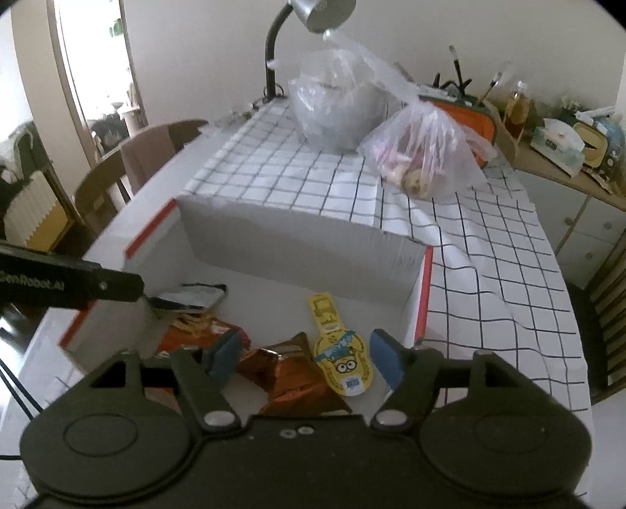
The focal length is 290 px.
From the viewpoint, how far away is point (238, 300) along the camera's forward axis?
0.33 meters

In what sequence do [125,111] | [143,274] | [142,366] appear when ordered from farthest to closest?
[125,111] > [143,274] > [142,366]

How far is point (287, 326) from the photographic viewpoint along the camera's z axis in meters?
0.31

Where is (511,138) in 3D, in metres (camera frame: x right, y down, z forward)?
(0.485, -0.305, 0.522)

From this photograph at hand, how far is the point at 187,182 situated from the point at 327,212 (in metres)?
0.29

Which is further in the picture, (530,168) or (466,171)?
(530,168)

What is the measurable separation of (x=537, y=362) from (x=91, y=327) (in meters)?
0.48

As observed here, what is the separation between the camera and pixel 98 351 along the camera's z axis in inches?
8.68

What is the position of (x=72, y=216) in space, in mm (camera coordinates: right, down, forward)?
(-1563, -329, 1447)

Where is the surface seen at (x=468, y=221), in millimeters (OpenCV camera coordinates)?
(256, -72, 415)

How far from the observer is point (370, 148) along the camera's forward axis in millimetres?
492

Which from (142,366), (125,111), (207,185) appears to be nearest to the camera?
(142,366)

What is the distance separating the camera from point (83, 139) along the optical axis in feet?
4.82

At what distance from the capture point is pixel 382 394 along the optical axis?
254 mm

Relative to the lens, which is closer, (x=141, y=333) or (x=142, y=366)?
(x=142, y=366)

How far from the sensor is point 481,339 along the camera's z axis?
286mm

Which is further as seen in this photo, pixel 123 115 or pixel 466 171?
pixel 123 115

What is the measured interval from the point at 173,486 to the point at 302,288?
1.007 feet

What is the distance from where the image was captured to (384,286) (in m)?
0.29

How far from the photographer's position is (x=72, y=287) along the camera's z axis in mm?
100

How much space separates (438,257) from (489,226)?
0.466ft

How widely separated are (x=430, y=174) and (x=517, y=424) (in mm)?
448

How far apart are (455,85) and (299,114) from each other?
0.34 meters
